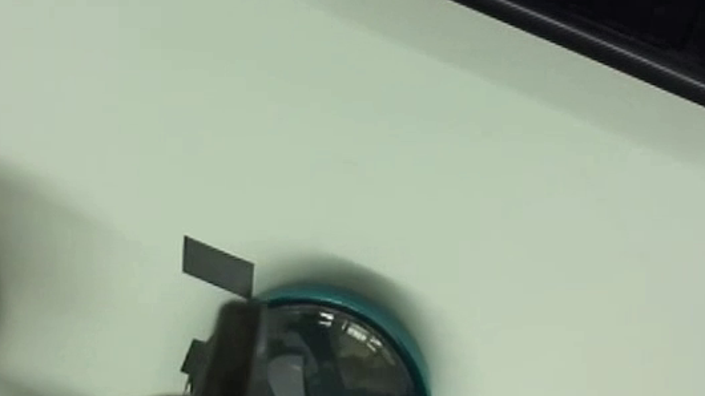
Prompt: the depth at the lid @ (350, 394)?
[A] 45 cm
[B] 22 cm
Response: A

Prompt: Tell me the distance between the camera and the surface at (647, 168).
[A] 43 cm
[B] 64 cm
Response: A

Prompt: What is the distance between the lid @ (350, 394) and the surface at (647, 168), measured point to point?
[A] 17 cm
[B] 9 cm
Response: A

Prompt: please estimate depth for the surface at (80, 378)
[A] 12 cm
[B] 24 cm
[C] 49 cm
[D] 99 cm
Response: C

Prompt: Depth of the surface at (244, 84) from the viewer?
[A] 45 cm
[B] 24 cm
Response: A

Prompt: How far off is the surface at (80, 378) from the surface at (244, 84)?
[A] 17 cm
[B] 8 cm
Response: A

